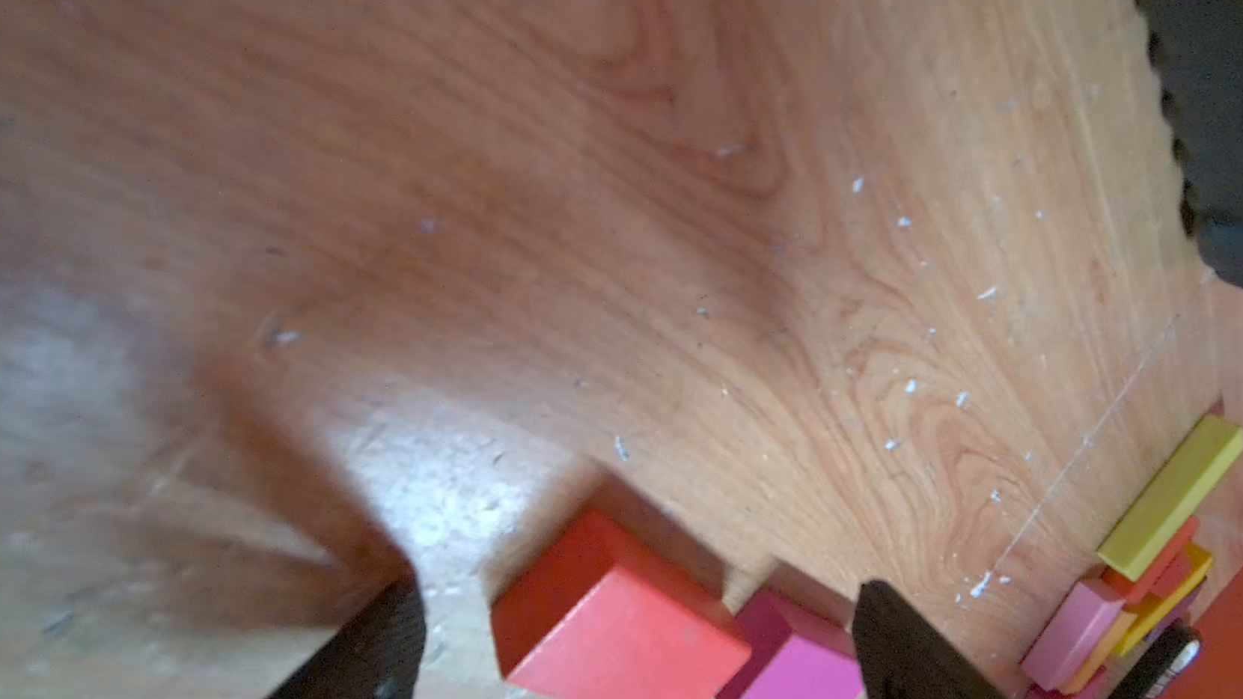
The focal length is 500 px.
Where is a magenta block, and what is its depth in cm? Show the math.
Position in the image: (1086, 614)
Opposite edges: (1037, 684), (1107, 584)
Size in the image = √((1107 - 1037)² + (684 - 584)²) = 122 px
Physical size ≈ 6.6 cm
Depth = focal length × physical size / size in the image = 500 × 6.6 / 122 = 27.0 cm
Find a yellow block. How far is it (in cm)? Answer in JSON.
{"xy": [1211, 449], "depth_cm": 25.6}
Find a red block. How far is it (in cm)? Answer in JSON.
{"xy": [617, 639], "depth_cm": 10.4}
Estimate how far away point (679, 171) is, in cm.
8.4
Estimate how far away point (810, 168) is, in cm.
9.6
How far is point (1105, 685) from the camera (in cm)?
43.5
